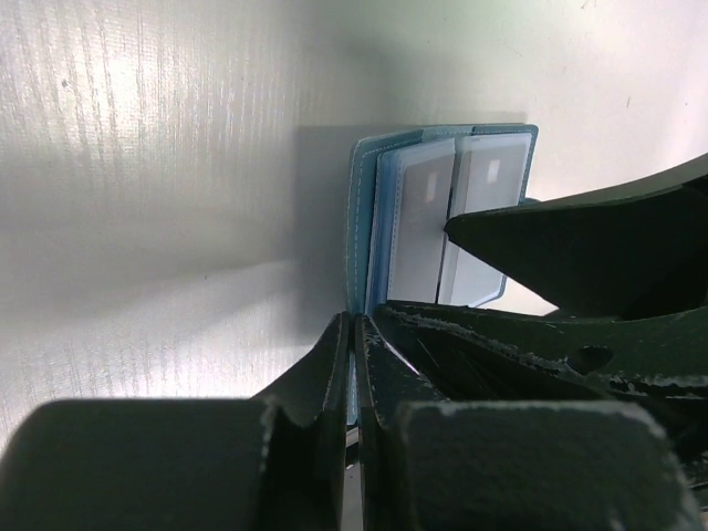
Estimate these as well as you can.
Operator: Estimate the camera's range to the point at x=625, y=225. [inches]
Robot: 5.6
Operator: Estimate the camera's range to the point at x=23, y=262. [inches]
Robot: 4.1
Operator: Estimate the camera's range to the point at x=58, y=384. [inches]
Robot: 4.7
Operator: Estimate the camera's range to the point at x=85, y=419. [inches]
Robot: 1.3
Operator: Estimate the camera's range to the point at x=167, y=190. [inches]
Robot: 4.8
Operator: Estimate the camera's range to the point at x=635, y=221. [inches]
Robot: 5.5
